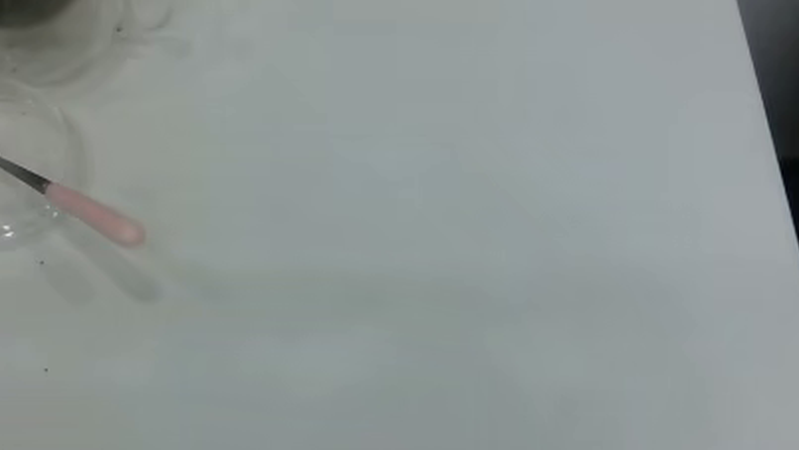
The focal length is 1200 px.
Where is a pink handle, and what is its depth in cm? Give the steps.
Location: (102, 217)
Edges: (46, 189), (142, 241)
Size in pixels = √((142 - 46)² + (241 - 189)²) = 109 px
Real size ≈ 5.1 cm
Depth = focal length × real size / size in pixels = 1200 × 5.1 / 109 = 56.1 cm
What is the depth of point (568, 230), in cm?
55.4
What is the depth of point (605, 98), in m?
0.592
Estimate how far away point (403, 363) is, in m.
0.518
